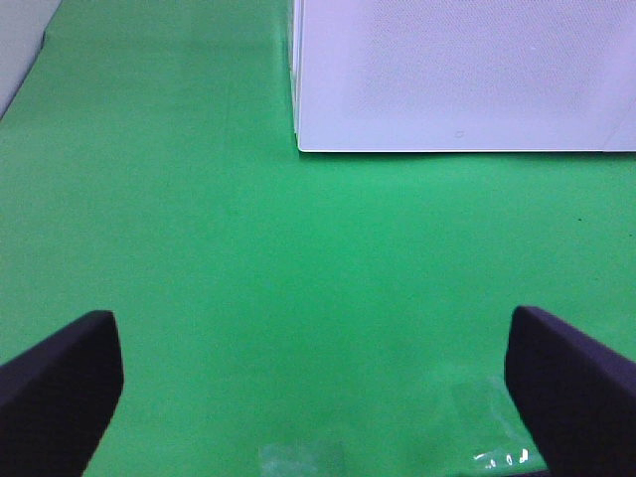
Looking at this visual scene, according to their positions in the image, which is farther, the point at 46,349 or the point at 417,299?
the point at 417,299

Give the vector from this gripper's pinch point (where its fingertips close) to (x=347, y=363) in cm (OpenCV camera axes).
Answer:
(2.5, 8.7, 27.7)

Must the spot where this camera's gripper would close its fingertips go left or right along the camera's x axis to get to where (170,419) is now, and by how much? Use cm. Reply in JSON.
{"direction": "left", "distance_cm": 10.7}

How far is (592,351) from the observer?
96 mm

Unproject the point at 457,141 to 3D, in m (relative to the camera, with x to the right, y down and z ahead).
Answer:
(0.154, -0.082, 0.537)

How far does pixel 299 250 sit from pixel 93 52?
0.437 metres

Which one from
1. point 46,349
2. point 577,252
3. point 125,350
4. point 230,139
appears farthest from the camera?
point 230,139

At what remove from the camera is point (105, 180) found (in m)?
0.520

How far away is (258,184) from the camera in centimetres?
52.4

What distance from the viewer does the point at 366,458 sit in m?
0.352

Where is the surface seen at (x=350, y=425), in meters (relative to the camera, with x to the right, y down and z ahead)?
(0.025, 0.155, 0.366)

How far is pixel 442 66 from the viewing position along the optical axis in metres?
0.464

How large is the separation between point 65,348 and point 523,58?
472 millimetres

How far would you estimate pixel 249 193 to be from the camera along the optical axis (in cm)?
51.6

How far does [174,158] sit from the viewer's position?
545 mm

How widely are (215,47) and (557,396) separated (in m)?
0.683

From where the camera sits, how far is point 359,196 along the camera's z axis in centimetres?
51.8

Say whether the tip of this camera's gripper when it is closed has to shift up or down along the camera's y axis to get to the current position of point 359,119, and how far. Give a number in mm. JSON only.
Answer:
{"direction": "up", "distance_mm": 132}

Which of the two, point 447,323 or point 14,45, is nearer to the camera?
point 447,323

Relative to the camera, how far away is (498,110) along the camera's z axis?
0.507 meters

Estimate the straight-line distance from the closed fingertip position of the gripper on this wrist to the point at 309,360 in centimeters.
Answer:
29.0

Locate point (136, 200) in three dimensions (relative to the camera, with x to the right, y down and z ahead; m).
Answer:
(-0.183, -0.017, 0.503)

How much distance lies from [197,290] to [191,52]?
15.43 inches

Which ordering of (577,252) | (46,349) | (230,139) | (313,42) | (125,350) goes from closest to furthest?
1. (46,349)
2. (125,350)
3. (313,42)
4. (577,252)
5. (230,139)

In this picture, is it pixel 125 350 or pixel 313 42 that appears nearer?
pixel 125 350

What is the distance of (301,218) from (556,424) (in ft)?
1.316

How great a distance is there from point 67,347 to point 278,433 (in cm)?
29.7
